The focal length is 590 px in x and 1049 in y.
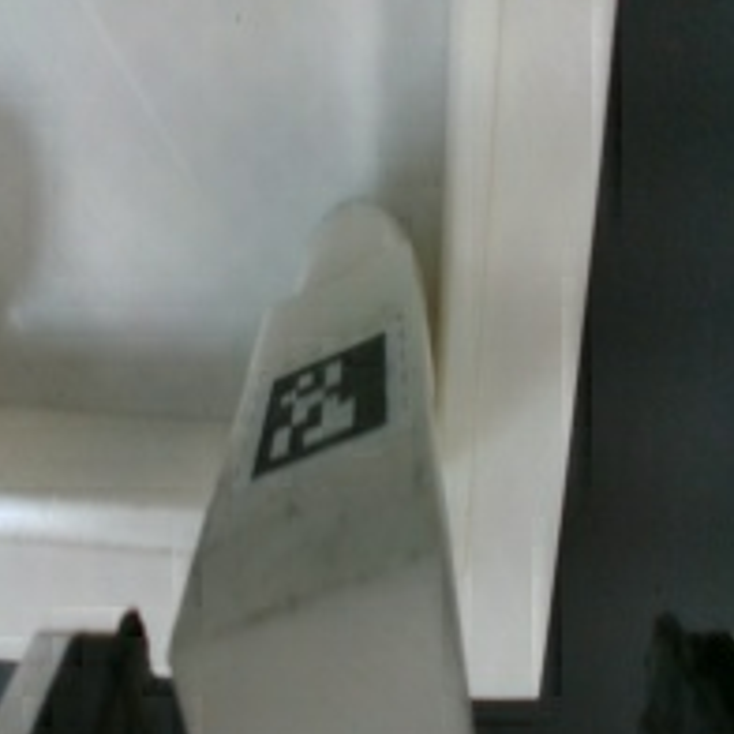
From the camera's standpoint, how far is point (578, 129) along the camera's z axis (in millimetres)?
122

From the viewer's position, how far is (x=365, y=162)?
0.151 meters

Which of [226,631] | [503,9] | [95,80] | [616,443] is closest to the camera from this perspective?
[226,631]

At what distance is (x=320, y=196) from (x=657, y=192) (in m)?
0.086

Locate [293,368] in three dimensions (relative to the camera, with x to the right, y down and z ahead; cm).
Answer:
(-1.4, 0.0, 11.0)

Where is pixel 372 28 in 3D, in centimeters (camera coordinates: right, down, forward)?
(0.1, -4.7, 14.5)

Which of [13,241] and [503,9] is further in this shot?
[13,241]

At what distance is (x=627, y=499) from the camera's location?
0.171 meters

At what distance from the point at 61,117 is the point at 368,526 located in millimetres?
115

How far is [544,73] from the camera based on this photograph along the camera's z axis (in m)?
0.120

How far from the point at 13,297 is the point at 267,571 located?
11.9cm

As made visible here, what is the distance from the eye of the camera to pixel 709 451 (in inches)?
6.58

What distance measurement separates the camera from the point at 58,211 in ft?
0.500

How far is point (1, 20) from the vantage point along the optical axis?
14.2cm

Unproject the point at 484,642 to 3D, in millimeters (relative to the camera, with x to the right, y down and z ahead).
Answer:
(30, 39, 150)

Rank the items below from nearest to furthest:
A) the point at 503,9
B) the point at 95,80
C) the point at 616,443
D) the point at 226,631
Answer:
the point at 226,631
the point at 503,9
the point at 95,80
the point at 616,443

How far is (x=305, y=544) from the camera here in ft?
0.252

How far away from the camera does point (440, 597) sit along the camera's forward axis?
0.226 ft

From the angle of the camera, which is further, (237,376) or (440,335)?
(237,376)

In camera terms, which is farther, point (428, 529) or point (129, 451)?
point (129, 451)

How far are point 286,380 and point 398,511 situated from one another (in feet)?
0.127

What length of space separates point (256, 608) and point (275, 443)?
0.083ft

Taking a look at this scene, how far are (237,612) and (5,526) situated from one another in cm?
10.3
